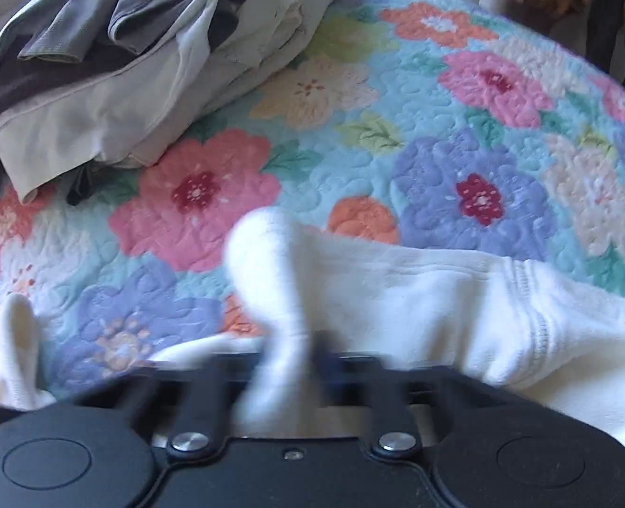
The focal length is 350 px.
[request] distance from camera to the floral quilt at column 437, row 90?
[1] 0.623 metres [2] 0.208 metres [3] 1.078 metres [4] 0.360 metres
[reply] [4] 0.360 metres
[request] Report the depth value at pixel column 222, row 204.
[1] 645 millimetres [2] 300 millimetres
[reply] [2] 300 millimetres
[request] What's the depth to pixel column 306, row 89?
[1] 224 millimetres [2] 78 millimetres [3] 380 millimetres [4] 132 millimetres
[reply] [3] 380 millimetres
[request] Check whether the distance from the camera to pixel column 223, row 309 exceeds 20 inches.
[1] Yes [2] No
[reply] [2] No
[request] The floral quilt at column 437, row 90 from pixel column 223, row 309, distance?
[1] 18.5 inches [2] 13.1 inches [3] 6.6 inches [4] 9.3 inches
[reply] [2] 13.1 inches
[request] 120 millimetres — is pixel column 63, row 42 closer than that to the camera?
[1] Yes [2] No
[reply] [2] No
